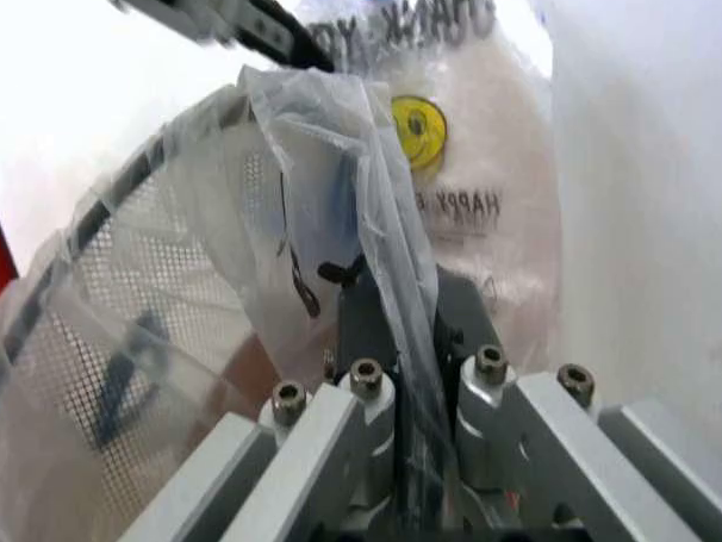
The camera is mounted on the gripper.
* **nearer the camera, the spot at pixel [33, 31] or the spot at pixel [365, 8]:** the spot at pixel [365, 8]
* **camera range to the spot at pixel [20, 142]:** 0.638m
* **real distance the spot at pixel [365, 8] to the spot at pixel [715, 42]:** 0.324m
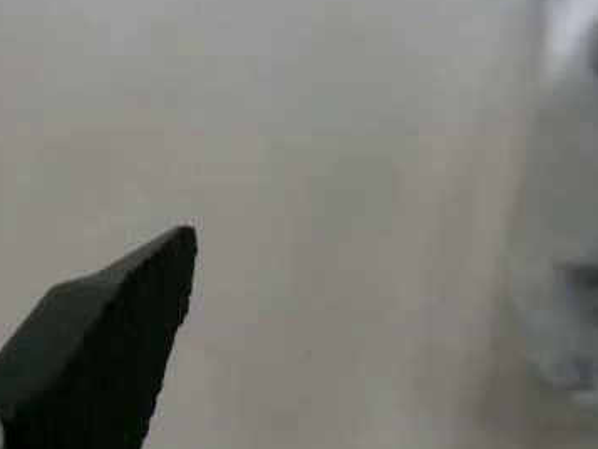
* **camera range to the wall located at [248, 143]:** 0.467m
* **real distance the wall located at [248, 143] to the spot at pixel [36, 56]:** 0.172m
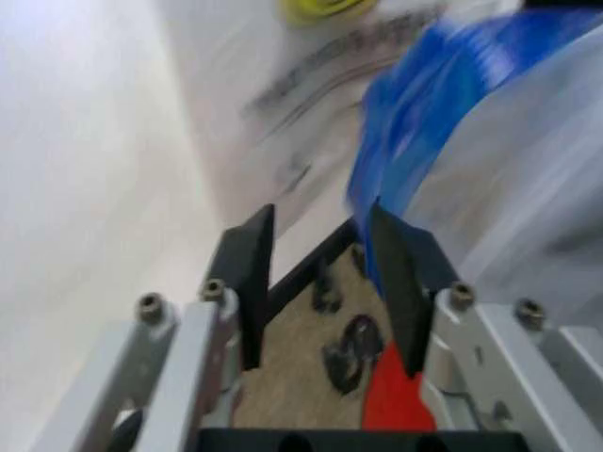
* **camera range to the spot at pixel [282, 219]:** 0.343m
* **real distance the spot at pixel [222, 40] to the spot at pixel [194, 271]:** 0.220m
